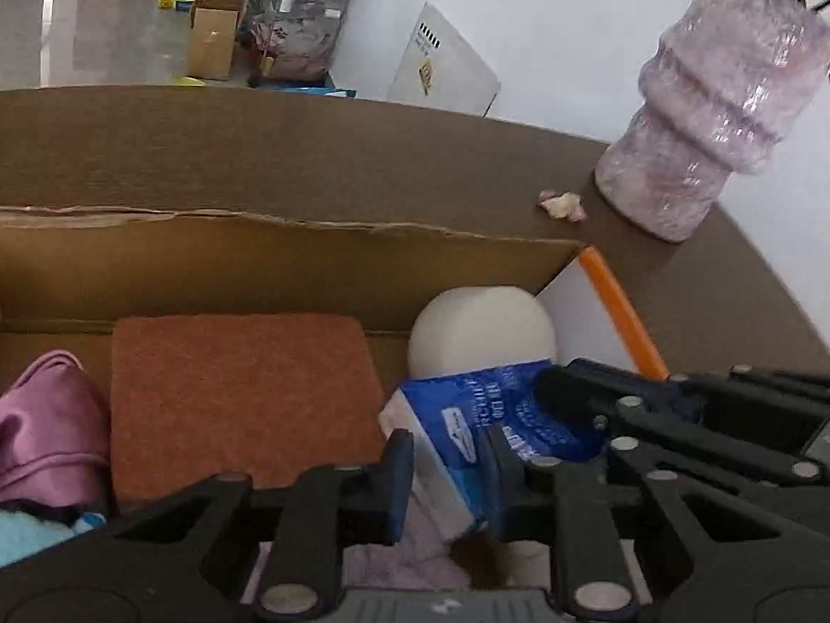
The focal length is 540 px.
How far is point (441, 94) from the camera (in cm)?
111.6
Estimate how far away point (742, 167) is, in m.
0.374
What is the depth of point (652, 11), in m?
0.662
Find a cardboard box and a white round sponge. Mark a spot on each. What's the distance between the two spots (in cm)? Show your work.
Cardboard box: pixel (280, 246), depth: about 18.8 cm
White round sponge: pixel (485, 333), depth: about 20.8 cm
Difference across the image: about 8.2 cm
Depth difference = 20.8 - 18.8 = 2.0 cm
Distance = sqrt(difference across the image^2 + depth difference^2) = sqrt(8.2^2 + 2.0^2) = 8.4 cm
